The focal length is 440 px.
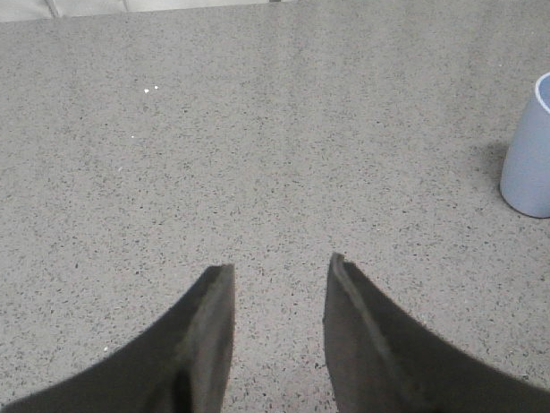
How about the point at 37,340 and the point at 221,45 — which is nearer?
the point at 37,340

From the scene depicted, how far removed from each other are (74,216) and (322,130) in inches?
9.71

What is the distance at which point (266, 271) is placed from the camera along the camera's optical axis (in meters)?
0.346

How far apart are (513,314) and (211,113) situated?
33.3 cm

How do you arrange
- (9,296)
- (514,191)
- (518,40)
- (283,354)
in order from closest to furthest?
(283,354)
(9,296)
(514,191)
(518,40)

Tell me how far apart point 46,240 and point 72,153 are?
102 millimetres

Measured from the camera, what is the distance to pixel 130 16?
592mm

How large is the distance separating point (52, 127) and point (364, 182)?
32.0cm

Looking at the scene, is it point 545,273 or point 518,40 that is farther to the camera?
point 518,40

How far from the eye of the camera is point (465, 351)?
306 mm

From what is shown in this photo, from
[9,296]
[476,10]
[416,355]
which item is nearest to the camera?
[416,355]

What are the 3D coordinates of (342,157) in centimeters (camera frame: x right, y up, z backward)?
(6.5, 4.8, -42.5)

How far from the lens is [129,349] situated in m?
0.076

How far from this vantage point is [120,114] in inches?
18.31

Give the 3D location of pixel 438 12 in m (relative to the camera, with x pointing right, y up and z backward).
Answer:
(0.226, 0.266, -0.598)

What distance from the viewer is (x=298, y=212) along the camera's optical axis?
0.382 metres

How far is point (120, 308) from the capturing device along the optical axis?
32.8cm

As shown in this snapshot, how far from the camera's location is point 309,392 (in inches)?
11.45

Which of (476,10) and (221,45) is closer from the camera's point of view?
(221,45)

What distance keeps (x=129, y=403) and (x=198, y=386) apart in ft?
0.073

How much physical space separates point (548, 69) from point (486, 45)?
0.077 meters

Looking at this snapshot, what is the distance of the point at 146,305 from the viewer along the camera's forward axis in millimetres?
329

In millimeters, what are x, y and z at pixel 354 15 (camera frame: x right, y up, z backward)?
(109, 261, -594)
